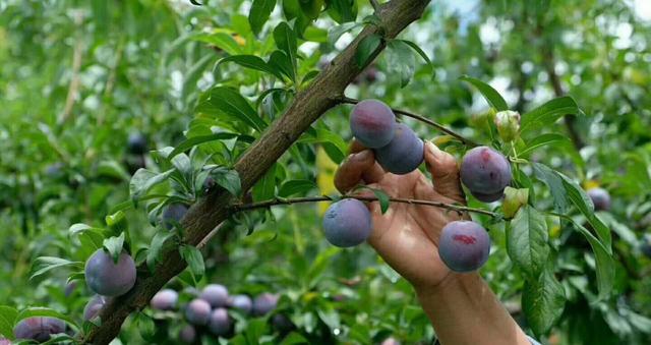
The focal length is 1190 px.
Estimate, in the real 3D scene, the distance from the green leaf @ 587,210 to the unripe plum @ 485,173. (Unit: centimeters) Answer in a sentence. I get 11.0 centimeters.
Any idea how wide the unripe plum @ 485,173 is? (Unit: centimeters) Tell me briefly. Probably around 4.3 centimeters.
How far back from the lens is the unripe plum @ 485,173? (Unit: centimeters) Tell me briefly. 104.6 centimeters from the camera.
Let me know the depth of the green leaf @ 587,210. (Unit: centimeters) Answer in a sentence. It's roughly 108.3 centimeters from the lens.
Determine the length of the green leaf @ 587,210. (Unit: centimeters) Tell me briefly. About 9.0 centimeters.
